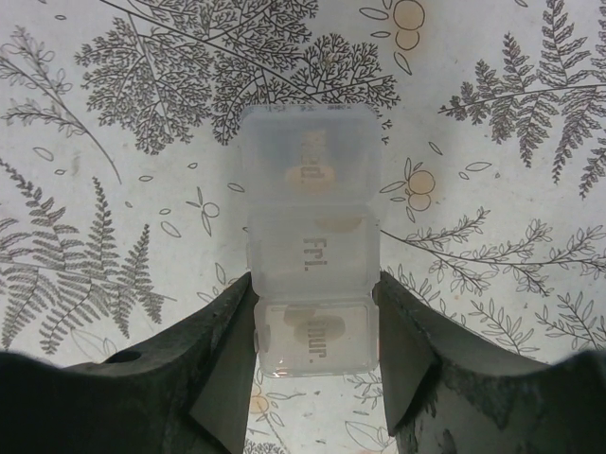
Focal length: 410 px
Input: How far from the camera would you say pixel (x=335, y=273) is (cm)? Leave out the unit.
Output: 12.6
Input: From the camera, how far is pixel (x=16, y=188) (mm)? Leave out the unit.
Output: 180
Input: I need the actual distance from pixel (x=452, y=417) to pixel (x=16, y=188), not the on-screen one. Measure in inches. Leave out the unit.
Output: 7.6
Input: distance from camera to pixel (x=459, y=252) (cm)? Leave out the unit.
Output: 16.7
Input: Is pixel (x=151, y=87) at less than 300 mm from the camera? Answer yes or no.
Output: Yes
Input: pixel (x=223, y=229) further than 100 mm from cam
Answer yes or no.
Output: Yes
